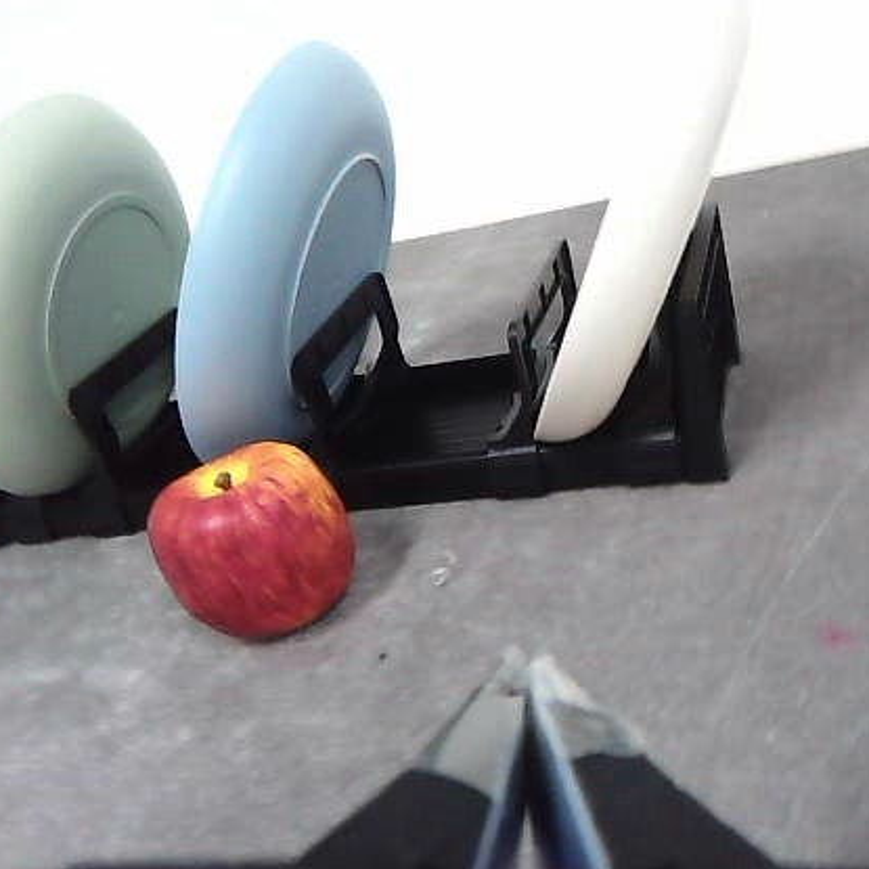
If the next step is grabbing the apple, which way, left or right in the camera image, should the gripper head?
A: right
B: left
B

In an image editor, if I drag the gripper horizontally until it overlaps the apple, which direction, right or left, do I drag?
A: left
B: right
A

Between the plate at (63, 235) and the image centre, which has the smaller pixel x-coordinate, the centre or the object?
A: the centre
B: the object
B

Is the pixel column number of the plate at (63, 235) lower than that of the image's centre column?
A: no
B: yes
B

